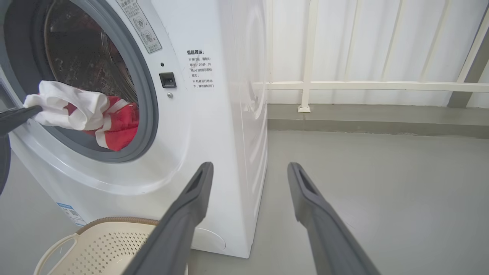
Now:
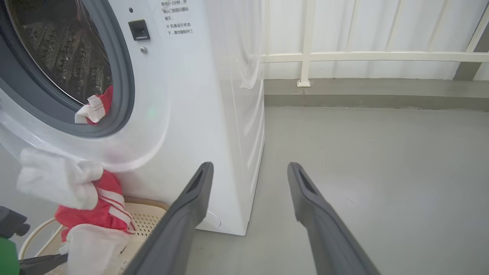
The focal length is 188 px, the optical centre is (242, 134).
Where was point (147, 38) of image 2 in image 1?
[174, 86]
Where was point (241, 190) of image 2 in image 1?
[246, 213]
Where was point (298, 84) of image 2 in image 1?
[298, 109]
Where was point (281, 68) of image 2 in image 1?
[283, 94]
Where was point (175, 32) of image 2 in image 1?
[199, 85]
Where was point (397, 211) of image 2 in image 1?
[394, 235]
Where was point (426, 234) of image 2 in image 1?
[422, 258]
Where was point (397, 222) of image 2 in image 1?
[393, 246]
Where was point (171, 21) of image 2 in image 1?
[197, 78]
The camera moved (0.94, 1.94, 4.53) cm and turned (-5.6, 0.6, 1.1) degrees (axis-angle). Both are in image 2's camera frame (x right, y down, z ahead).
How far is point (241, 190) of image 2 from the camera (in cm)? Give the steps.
In image 1: (246, 213)
Lens distortion: small
Without the rotation = (246, 213) rotated by (5.6, -0.6, -1.1) degrees = (245, 192)
Shift in x = 245 − 241 = 4 px, too small to triangulate
Depth ≈ 35.1 cm
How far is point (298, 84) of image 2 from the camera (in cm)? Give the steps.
In image 1: (298, 109)
Lens distortion: small
Without the rotation = (298, 109) rotated by (5.6, -0.6, -1.1) degrees = (296, 89)
Shift in y = 89 − 84 = 5 px, too small to triangulate
Depth ≈ 100.1 cm
